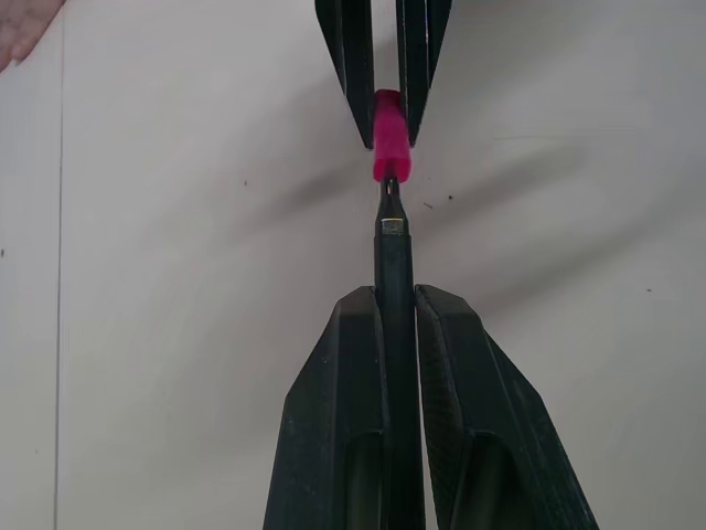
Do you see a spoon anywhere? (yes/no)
No
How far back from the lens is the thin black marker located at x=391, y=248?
Around 3.9 in
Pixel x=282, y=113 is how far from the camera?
Around 9.3 in
